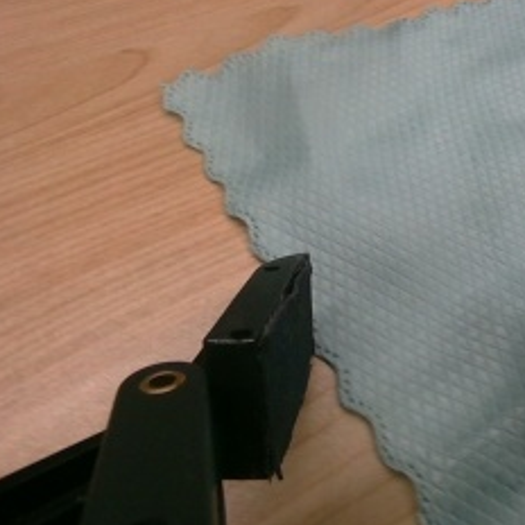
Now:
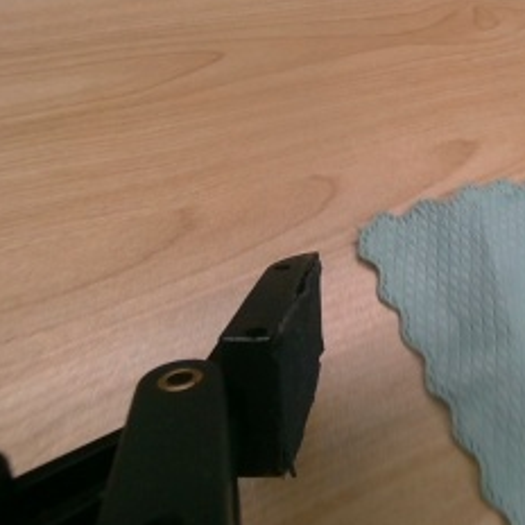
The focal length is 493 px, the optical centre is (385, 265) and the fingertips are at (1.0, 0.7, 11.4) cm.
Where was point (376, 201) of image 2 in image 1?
[188, 65]
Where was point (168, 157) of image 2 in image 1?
out of view
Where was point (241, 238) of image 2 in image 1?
[44, 108]
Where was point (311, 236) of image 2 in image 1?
[118, 100]
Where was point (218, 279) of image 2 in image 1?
[18, 144]
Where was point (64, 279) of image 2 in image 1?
out of view
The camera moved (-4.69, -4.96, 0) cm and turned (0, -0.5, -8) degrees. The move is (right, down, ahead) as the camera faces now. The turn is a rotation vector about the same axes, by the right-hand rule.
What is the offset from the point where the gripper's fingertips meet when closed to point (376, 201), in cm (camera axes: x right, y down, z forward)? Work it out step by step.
In image 1: (188, 65)
Lens distortion: small
With the camera's turn undone = (188, 65) rotated by (0, 0.5, 8) degrees = (223, 41)
Shift in y = 41 - 201 = -160 px
Pixels from centre = 41 - 265 = -224 px
Depth = (focal length · move down - pixels from centre · move ahead) / shift = (493 · (-4.96) - (-224) · 0) / (-160) = (-2445.28 - 0) / (-160) = -2445.28 / (-160) = 15.3 cm
Right of the camera = (x - centre x) · depth / focal length = (376 - 385) · 15.3 / 493 = -0.3 cm
Down from the camera = (y - centre y) · depth / focal length = (201 - 265) · 15.3 / 493 = -2.0 cm
Offset = (right, down, depth) - fingertips = (-0.3, -2.0, 15.3) - (1.0, 0.7, 11.4) = (-1.3, -2.7, 3.9) cm
Between the fingers? no
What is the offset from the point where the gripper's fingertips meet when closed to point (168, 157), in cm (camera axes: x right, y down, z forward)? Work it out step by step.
In image 1: out of view, so can't triangulate
Depth ≈ 14.7 cm
Right of the camera = (x - centre x) · depth / focal length = (168 - 385) · 14.7 / 493 = -6.5 cm
Down from the camera = (y - centre y) · depth / focal length = (157 - 265) · 14.7 / 493 = -3.2 cm
Offset = (right, down, depth) - fingertips = (-6.5, -3.2, 14.7) - (1.0, 0.7, 11.4) = (-7.5, -3.9, 3.3) cm
Between the fingers? no
